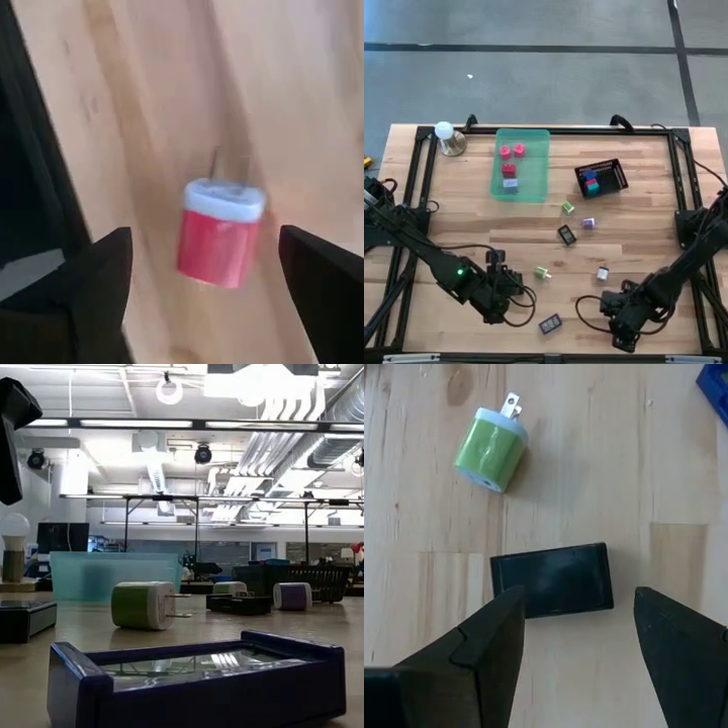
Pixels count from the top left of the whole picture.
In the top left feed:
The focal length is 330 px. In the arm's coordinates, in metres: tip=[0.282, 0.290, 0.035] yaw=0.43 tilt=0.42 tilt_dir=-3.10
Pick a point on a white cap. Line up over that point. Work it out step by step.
White cap: at (224, 200)
Going straight down, the gripper lands at: (221, 228)
Gap right in the picture ≈ 0.000 m
Gap up in the picture ≈ 0.010 m
Picture right, in the arm's axes = (cos(yaw), sin(yaw)) = (cos(0.43), sin(0.43)) = (0.909, 0.417)
Picture up, in the arm's axes = (-sin(yaw), cos(yaw)) = (-0.417, 0.909)
Move = gap right · picture right + gap up · picture up = 0.000 · (0.909, 0.417) + 0.010 · (-0.417, 0.909) = (-0.004, 0.009) m
Target = tip + move = (0.282, 0.290) + (-0.004, 0.009) = (0.278, 0.299) m
Length of the move = √((-0.004)² + 0.009²) = 0.010 m
Lined up before moving (within 0.02 m)? 0.010 < 0.02, so yes
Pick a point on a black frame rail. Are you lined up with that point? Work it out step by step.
Black frame rail: at (24, 132)
Going straight down, the gripper lands at: (221, 228)
Gap right in the picture ≈ -0.115 m
Gap up in the picture ≈ 0.031 m
Picture right, in the arm's axes = (cos(yaw), sin(yaw)) = (cos(0.43), sin(0.43)) = (0.909, 0.417)
Picture up, in the arm's axes = (-sin(yaw), cos(yaw)) = (-0.417, 0.909)
Move = gap right · picture right + gap up · picture up = -0.115 · (0.909, 0.417) + 0.031 · (-0.417, 0.909) = (-0.117, -0.020) m
Target = tip + move = (0.282, 0.290) + (-0.117, -0.020) = (0.165, 0.270) m
Length of the move = √((-0.117)² + (-0.020)²) = 0.119 m
Lined up (within 0.02 m)? 0.119 ≥ 0.02, so no
